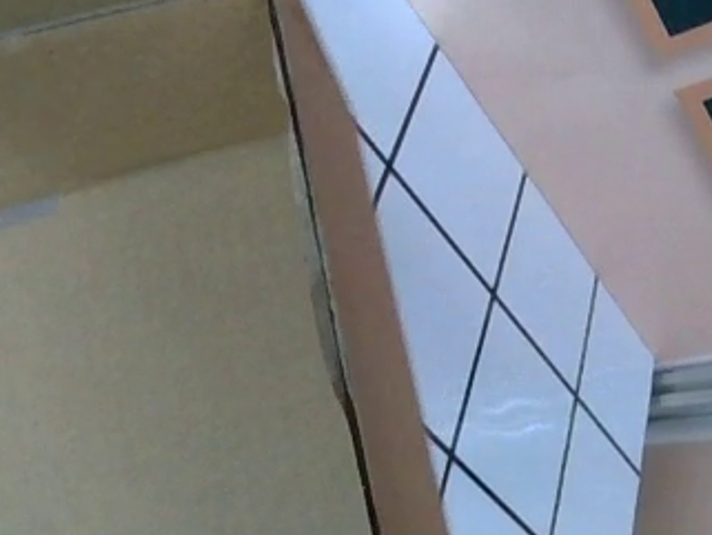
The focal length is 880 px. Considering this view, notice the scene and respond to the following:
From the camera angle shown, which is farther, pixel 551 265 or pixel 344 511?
pixel 551 265

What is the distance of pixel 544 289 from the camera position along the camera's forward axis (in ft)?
1.708

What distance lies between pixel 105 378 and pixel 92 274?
20 mm

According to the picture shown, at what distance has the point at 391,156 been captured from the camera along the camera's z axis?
0.426 m

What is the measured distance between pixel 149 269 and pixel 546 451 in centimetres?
36.8

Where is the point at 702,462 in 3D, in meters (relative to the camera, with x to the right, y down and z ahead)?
(0.242, 0.136, 0.600)

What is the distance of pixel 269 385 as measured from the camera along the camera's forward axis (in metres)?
0.155

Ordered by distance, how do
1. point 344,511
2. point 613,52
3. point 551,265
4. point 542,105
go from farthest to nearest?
point 551,265, point 542,105, point 613,52, point 344,511

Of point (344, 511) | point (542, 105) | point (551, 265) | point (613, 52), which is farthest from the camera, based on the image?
point (551, 265)

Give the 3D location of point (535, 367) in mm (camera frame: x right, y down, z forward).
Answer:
(102, 57, 493)

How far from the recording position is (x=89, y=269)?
6.51 inches

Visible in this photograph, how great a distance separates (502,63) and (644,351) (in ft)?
0.833

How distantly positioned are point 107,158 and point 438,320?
28.2 cm

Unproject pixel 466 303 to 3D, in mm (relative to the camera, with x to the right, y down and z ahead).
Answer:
(58, 19, 453)

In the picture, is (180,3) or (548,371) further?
(548,371)

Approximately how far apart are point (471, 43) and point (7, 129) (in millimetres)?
348

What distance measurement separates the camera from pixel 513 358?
0.478m

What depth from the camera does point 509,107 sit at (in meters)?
0.501

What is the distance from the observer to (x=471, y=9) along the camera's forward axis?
46.0 cm

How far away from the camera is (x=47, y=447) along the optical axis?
0.546ft

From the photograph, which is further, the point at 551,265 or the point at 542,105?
the point at 551,265

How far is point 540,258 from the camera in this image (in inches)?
20.62

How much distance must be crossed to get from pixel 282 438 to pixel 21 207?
0.068 metres
